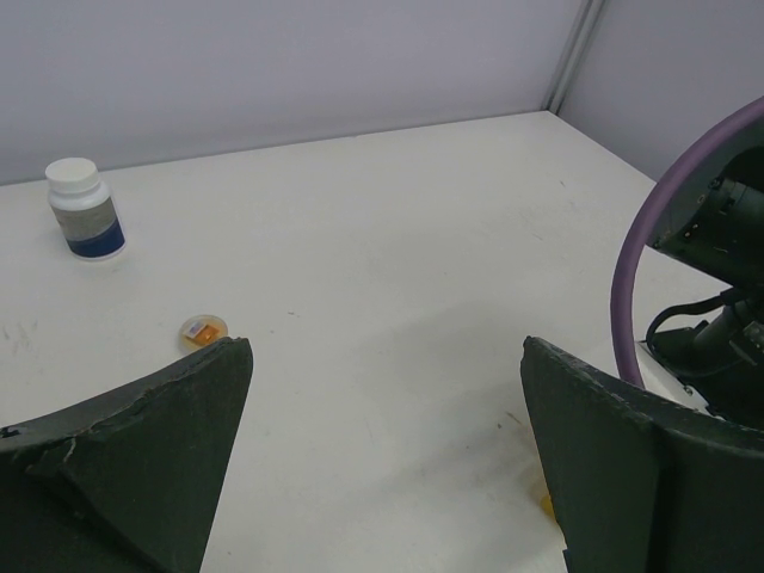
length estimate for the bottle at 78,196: 9 centimetres.
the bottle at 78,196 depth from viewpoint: 40 centimetres.
